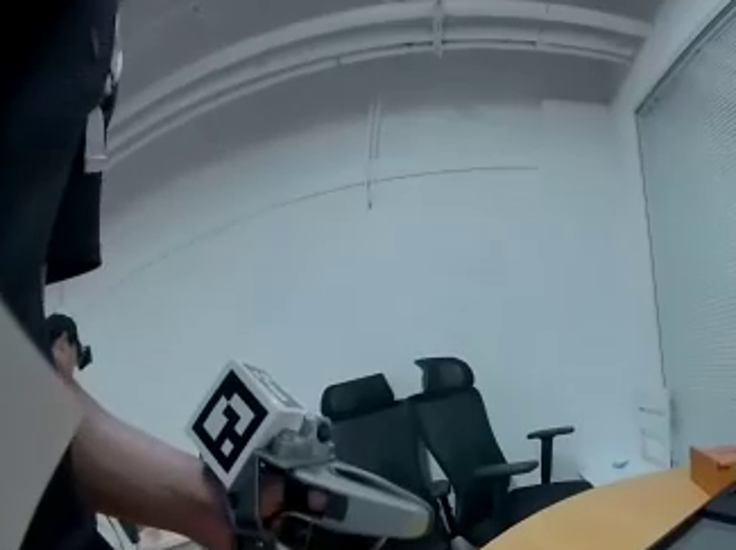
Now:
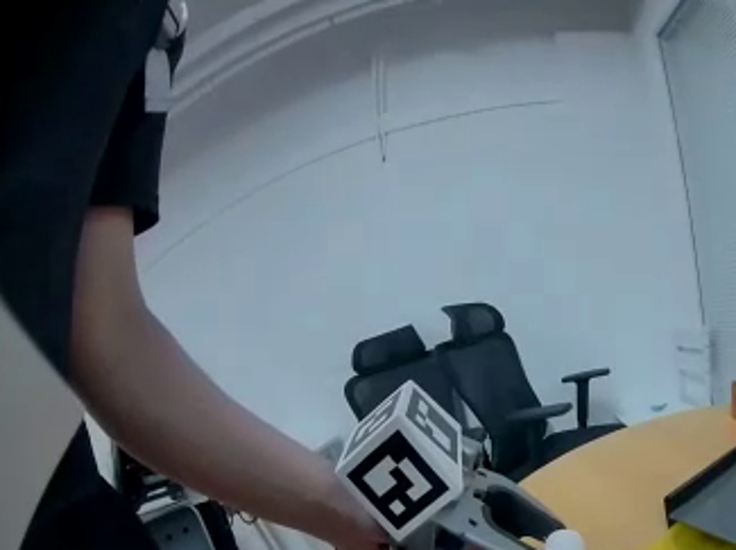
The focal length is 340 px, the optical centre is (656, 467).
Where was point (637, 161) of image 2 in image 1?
[606, 231]
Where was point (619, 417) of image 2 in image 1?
[582, 474]
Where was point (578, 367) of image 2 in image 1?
[543, 424]
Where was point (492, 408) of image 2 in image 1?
[458, 462]
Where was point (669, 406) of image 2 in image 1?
[630, 464]
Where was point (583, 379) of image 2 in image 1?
[547, 436]
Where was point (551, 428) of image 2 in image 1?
[515, 484]
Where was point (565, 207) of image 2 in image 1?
[537, 270]
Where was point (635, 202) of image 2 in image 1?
[603, 269]
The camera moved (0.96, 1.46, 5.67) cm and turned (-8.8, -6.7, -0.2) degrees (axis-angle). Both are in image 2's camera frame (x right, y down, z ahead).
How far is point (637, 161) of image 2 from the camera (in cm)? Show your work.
In image 1: (606, 231)
Lens distortion: too large to triangulate
Estimated depth ≈ 138.1 cm
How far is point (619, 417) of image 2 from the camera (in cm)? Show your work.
In image 1: (582, 474)
Lens distortion: small
Without the rotation = (582, 474) rotated by (8.8, 6.7, 0.2) degrees = (622, 422)
Disparity in y = 422 - 417 = 5 px, too small to triangulate
Estimated depth ≈ 189.7 cm
